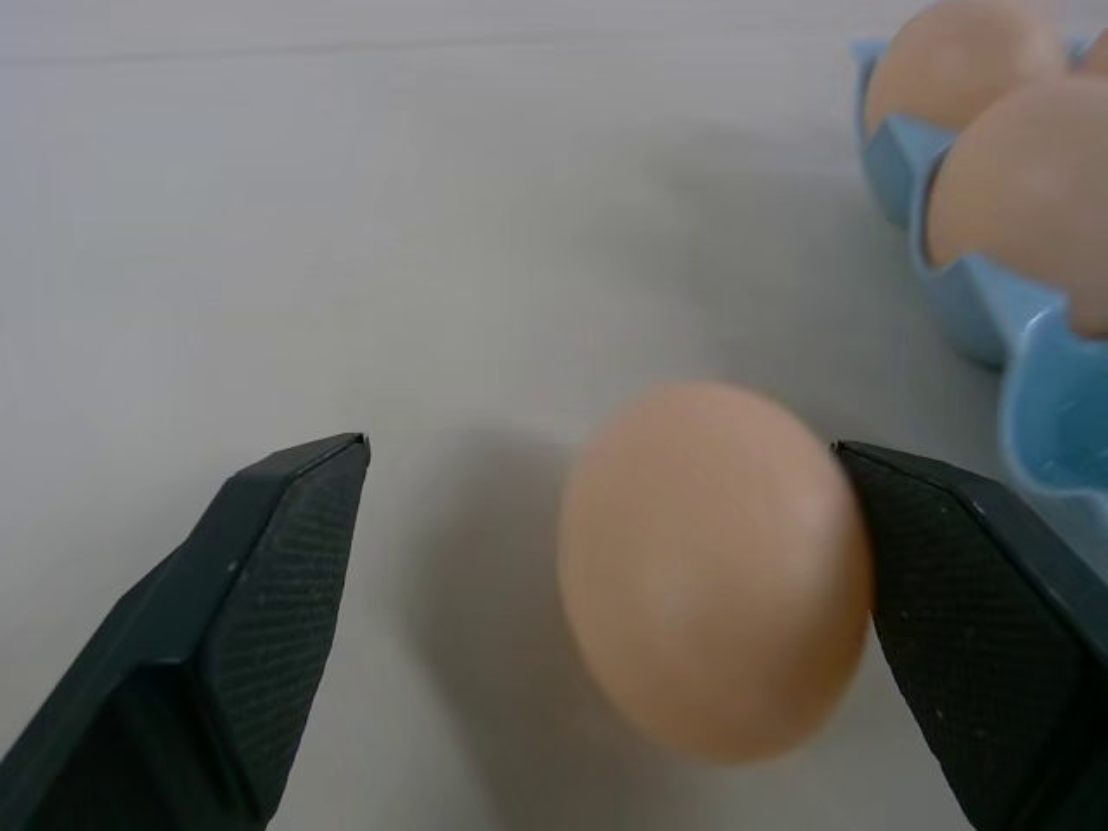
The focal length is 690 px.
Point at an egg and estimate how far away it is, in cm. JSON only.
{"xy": [717, 579], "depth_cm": 7.7}
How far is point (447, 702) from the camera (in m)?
0.098
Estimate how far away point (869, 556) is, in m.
0.086
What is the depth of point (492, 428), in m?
0.129
